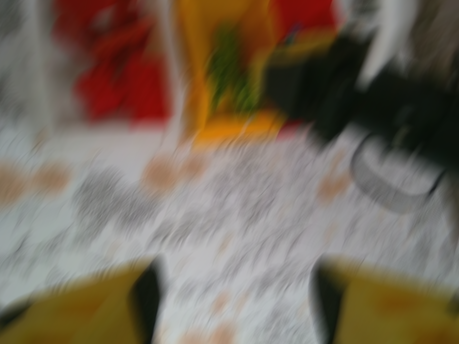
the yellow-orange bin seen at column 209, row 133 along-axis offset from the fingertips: 229mm.
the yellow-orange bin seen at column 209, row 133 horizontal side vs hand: Left.
